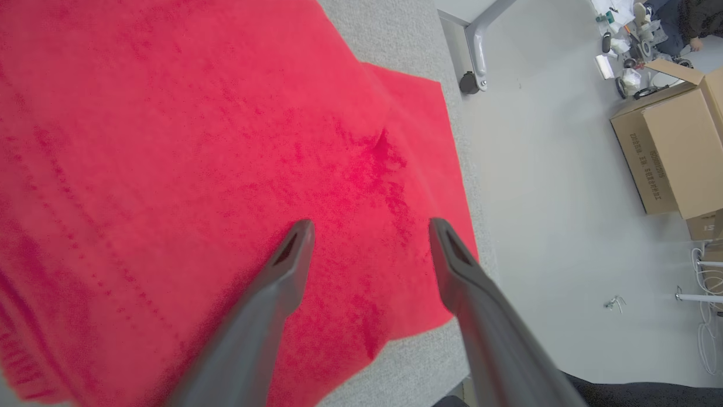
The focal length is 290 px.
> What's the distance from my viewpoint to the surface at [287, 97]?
4.4 in
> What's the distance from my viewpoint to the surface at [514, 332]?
2.5 in
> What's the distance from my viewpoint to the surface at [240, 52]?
4.1 in
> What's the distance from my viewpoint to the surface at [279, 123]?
4.3 in
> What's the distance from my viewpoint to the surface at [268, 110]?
4.2 in
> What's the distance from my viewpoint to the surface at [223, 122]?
3.9 in
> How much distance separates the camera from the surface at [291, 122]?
4.4 in
